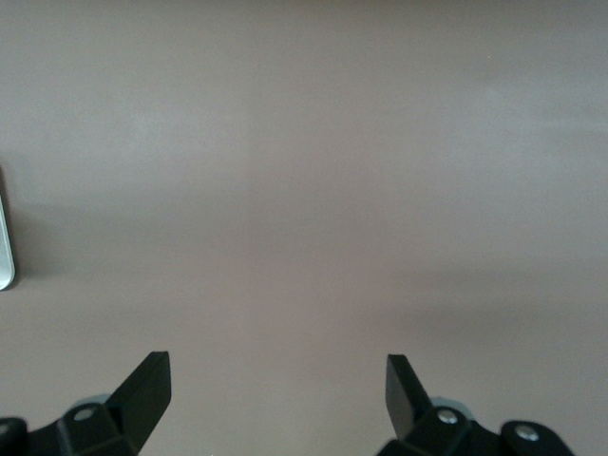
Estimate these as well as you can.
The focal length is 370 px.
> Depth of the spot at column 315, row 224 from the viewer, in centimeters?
I'd estimate 57.4 centimeters.
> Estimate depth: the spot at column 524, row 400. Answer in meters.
0.611 meters, roughly.
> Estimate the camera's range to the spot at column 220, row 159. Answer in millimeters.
Maybe 562 millimeters.
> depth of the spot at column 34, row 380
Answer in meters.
0.613 meters, roughly.
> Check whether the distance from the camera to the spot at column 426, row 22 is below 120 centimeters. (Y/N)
Y
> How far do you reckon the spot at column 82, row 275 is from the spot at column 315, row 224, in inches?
About 15.2 inches.
